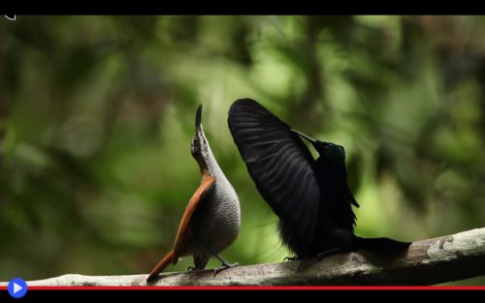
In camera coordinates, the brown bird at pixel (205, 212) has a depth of 1141 millimeters.
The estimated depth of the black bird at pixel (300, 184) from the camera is 1119 millimeters.
